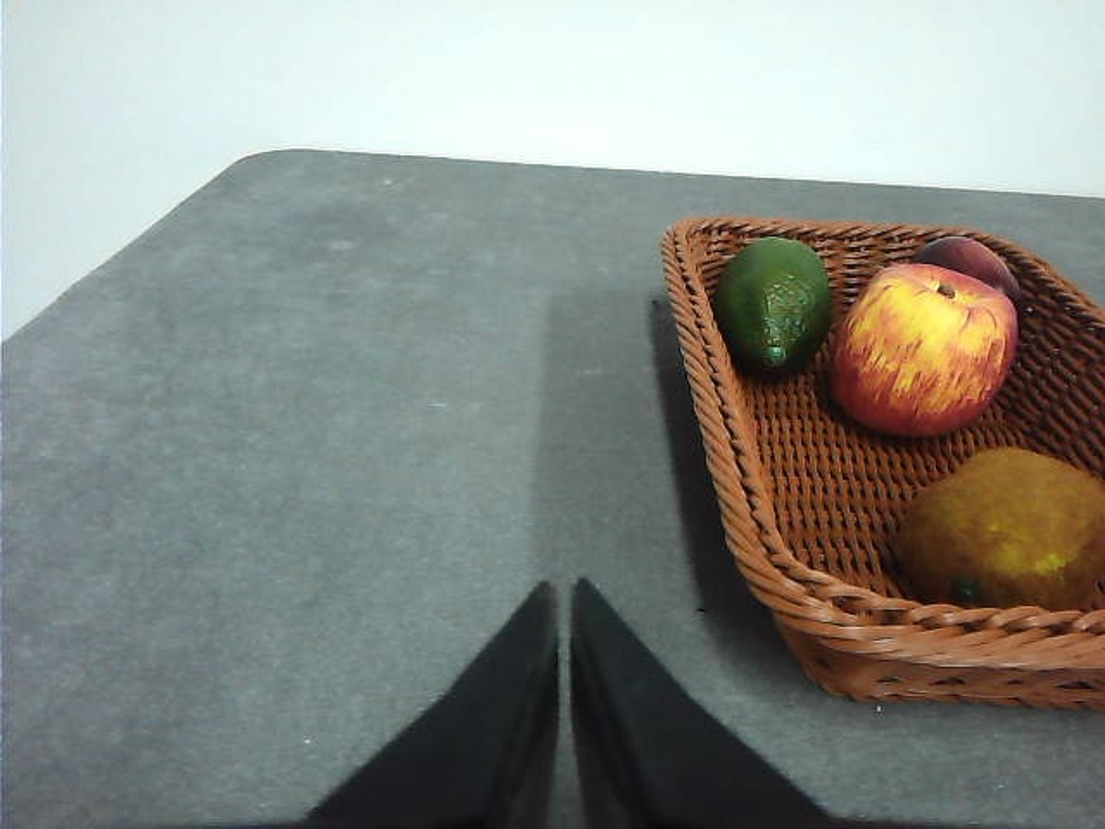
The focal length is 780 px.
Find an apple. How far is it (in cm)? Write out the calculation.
Location: (926, 344)
Opposite edges: (891, 434), (950, 270)
Apparent span = sqrt((950 - 891)**2 + (434 - 270)**2) = 174 px
Actual span ~ 7.5 cm
Depth = focal length * actual span / apparent span = 780 * 7.5 / 174 = 33.6 cm
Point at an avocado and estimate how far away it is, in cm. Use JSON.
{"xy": [776, 304], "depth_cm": 35.8}
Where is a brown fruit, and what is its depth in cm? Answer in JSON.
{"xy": [1007, 529], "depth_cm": 24.0}
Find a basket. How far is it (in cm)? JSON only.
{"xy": [760, 503], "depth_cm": 22.8}
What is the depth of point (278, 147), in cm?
68.5
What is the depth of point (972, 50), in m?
0.647
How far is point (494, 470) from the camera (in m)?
0.331
